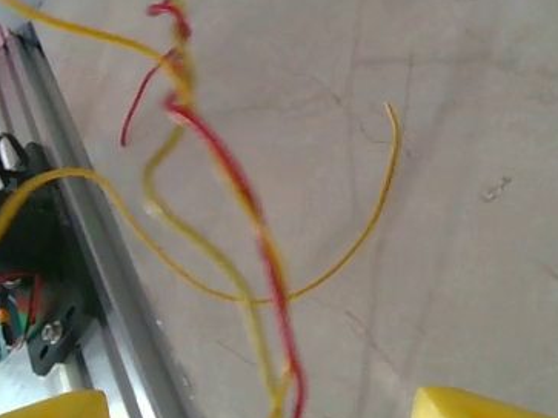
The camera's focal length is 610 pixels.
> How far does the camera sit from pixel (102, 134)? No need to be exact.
424 millimeters
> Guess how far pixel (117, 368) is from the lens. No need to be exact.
337 millimeters
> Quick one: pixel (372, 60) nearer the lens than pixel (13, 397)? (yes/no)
yes
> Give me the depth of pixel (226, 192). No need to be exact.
311 millimeters
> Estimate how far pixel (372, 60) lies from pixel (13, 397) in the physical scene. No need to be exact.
332 millimeters
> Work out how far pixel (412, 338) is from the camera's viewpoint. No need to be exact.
219 millimeters
